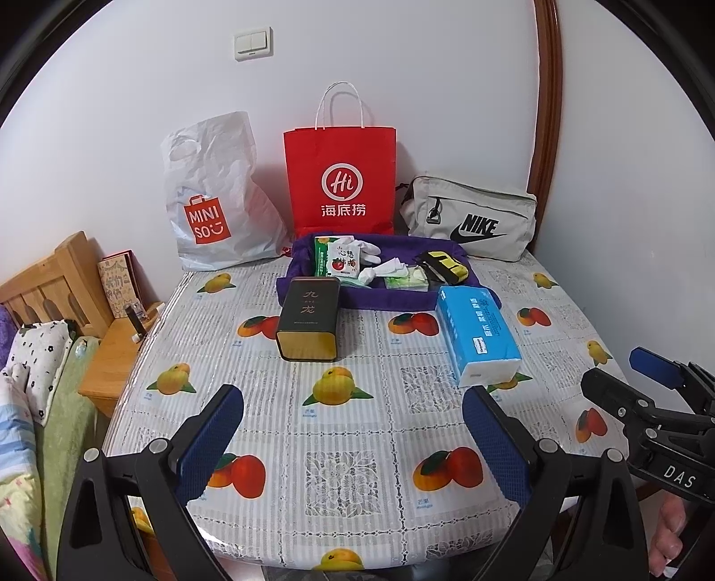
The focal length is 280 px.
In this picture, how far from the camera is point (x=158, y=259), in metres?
0.684 m

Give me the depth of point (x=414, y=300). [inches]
17.6 in

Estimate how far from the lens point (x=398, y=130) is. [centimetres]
56.8 cm

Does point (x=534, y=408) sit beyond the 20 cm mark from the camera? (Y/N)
Y

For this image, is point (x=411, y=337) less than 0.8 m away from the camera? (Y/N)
Y

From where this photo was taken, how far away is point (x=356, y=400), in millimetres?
333 mm

